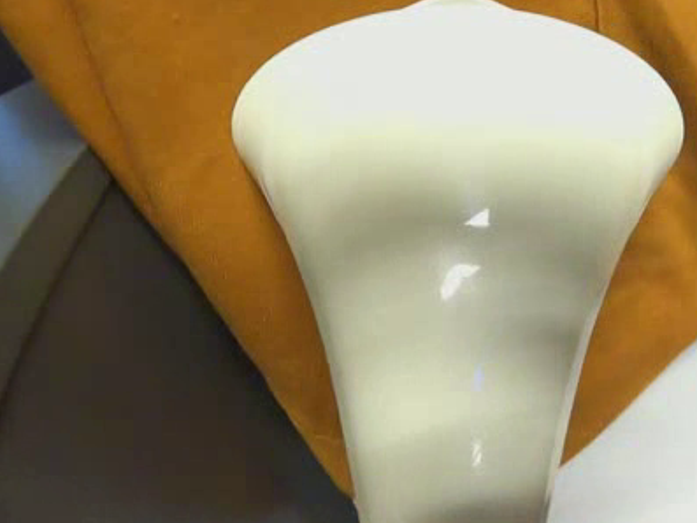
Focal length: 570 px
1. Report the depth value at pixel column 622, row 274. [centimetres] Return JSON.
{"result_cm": 16.3}
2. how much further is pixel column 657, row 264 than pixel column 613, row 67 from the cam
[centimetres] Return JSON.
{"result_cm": 4.2}
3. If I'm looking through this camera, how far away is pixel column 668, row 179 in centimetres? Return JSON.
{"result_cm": 14.8}
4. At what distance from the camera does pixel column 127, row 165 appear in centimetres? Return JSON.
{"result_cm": 15.1}
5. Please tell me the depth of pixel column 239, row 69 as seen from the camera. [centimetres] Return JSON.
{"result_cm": 13.6}
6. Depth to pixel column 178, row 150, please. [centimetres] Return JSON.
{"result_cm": 14.7}
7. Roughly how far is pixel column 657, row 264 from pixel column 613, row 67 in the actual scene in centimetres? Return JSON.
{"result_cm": 7.8}
